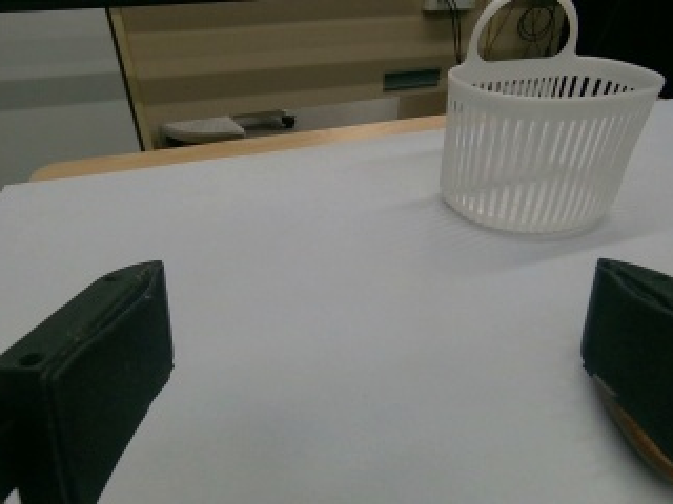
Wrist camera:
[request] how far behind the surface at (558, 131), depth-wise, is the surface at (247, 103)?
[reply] 3.8 feet
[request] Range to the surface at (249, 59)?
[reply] 4.4 feet
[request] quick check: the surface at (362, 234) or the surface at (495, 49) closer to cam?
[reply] the surface at (362, 234)
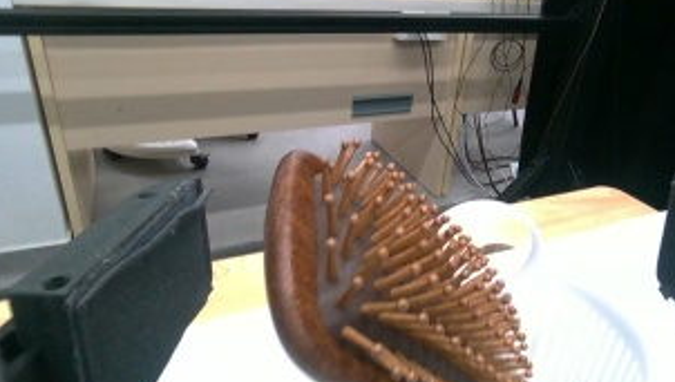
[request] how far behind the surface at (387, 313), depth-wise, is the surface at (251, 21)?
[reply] 2.7 feet
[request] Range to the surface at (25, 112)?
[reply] 3.8 feet
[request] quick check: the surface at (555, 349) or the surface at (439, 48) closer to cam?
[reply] the surface at (555, 349)
